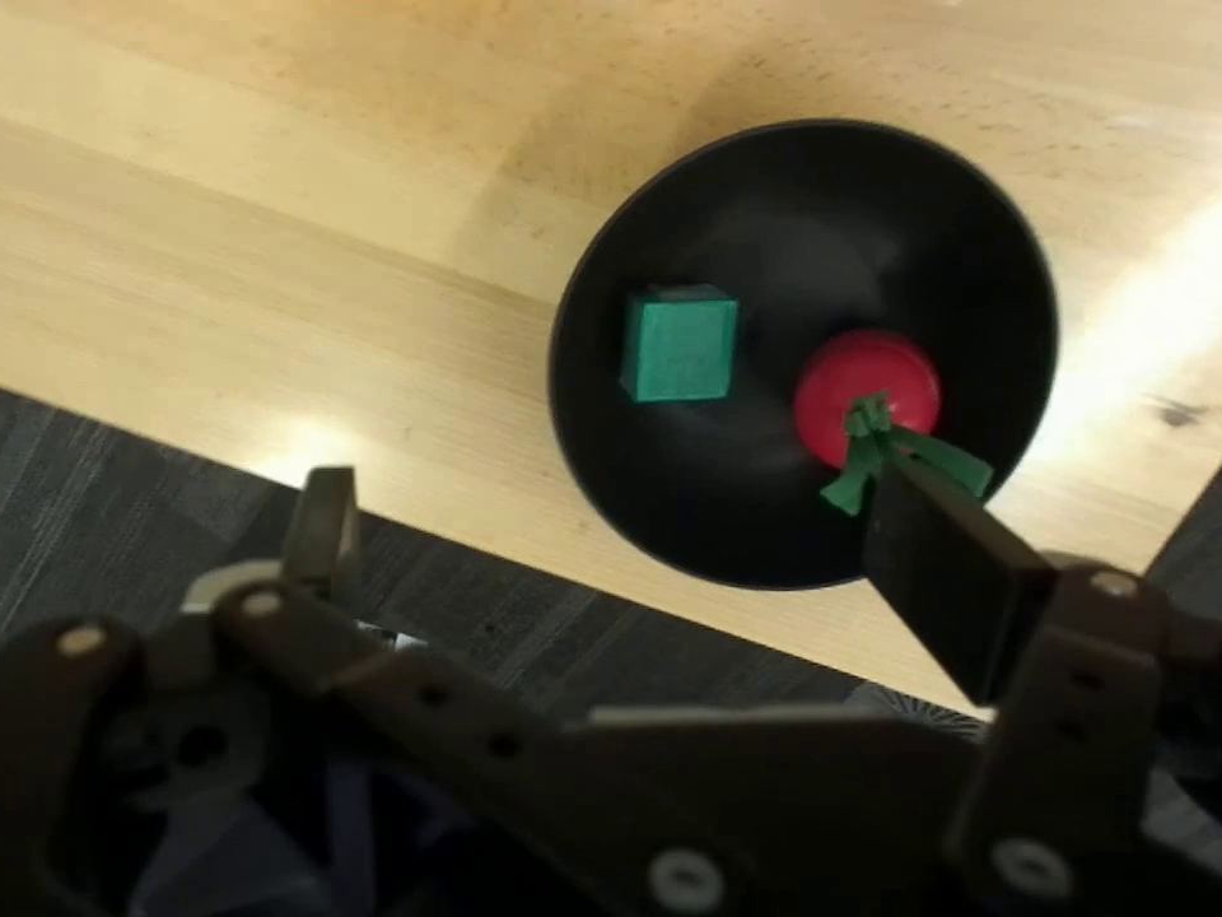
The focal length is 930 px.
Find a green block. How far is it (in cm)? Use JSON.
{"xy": [684, 350], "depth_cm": 36.5}
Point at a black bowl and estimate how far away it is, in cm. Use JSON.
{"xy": [805, 177], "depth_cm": 34.8}
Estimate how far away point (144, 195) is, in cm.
40.9
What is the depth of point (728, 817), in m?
0.080
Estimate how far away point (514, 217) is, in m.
0.387
